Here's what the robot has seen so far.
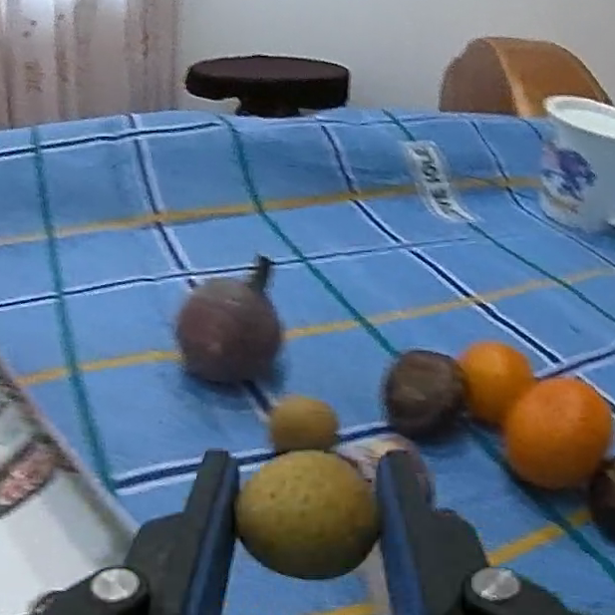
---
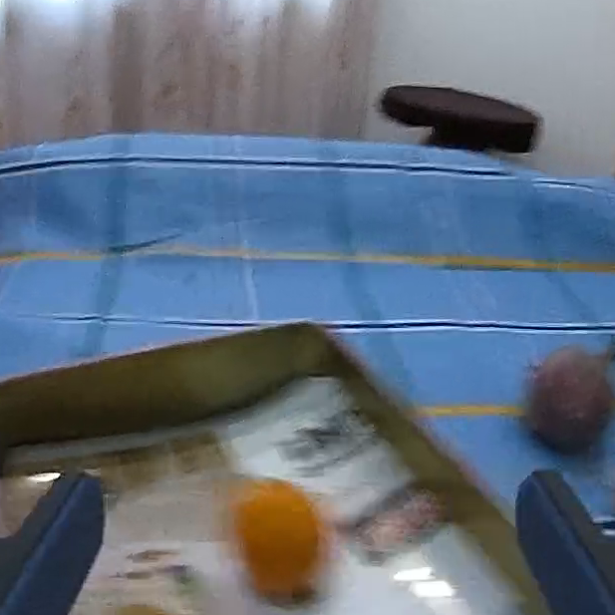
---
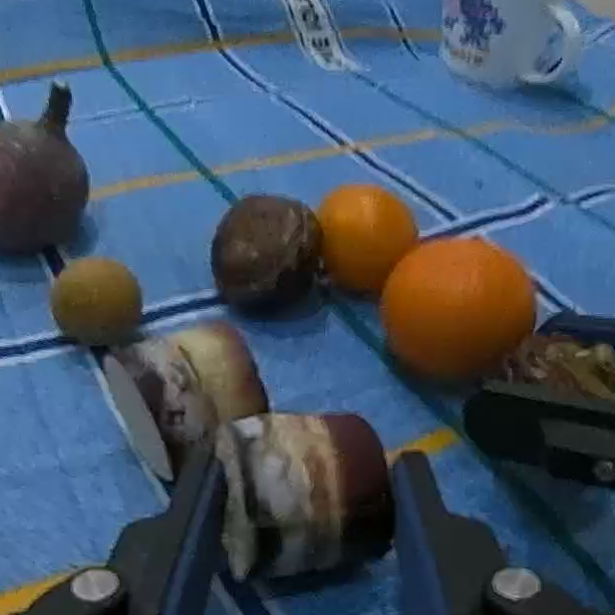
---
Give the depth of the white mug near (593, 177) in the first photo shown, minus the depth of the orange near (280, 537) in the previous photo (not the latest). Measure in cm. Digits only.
28
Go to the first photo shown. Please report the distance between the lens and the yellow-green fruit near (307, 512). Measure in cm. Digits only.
10
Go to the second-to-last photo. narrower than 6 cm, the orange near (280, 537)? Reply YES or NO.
YES
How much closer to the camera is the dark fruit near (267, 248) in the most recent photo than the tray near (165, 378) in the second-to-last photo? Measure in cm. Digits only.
6
